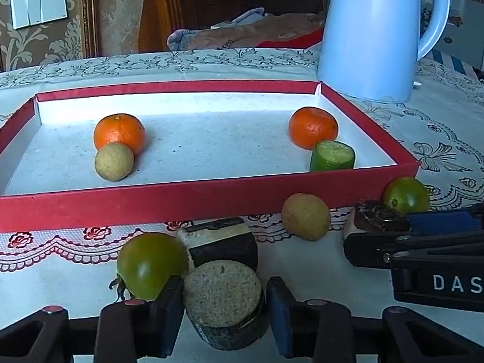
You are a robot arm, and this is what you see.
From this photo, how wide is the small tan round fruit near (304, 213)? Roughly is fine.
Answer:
3 cm.
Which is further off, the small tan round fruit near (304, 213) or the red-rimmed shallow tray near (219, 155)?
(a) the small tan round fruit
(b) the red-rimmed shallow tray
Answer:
b
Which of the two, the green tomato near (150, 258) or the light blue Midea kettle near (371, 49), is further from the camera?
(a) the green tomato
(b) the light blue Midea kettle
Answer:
b
